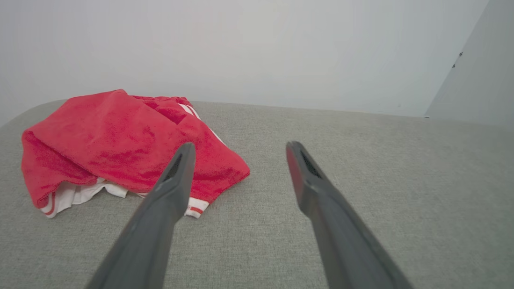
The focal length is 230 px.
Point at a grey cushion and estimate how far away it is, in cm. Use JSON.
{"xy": [437, 178], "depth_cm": 30.4}
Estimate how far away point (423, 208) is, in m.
0.257
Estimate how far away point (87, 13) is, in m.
0.491
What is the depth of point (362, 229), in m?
0.063
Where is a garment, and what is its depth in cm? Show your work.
Position in the image: (104, 144)
Opposite edges: (23, 153), (235, 153)
Apparent size = 235 - 23 = 212 px
Physical size ≈ 22.4 cm
Distance = focal length · physical size / apparent size = 230 · 22.4 / 212 = 24.3 cm
